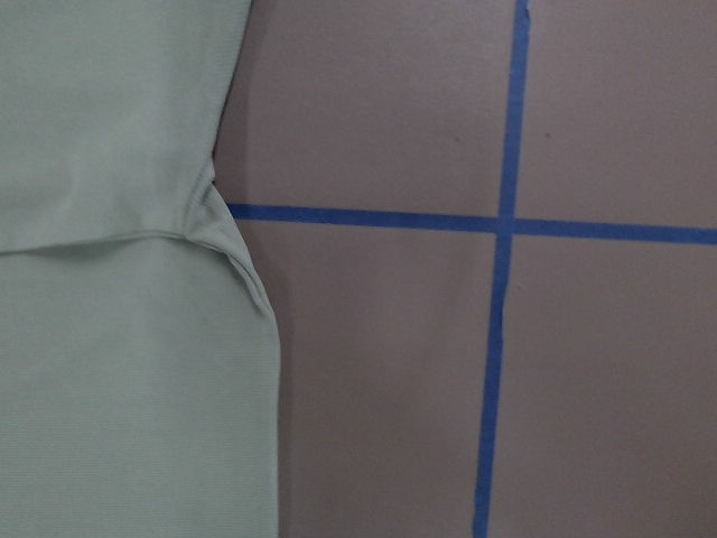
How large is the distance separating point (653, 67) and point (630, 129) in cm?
4.0

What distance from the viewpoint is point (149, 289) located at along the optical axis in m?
0.327

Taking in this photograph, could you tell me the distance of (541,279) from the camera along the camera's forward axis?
32.0 cm

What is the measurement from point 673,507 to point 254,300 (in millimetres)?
290

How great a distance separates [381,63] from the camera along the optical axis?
32.1cm

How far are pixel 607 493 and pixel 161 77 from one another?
38.0 cm

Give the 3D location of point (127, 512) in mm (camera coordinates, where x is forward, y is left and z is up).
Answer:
(333, 150, -158)

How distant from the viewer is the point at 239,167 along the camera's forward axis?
327mm

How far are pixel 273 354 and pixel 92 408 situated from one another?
0.123 m

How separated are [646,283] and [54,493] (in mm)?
399

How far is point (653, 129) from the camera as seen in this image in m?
0.314

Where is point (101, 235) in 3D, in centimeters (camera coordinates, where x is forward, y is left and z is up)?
(31.9, 15.9, 1.9)

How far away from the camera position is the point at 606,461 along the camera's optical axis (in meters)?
0.322

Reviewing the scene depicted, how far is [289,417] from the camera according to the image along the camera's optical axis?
1.083ft

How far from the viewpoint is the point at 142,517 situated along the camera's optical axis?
13.10 inches

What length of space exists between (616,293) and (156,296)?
286mm

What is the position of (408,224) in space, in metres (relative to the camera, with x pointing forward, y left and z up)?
(0.323, -0.030, 0.027)

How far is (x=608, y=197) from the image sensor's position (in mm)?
316
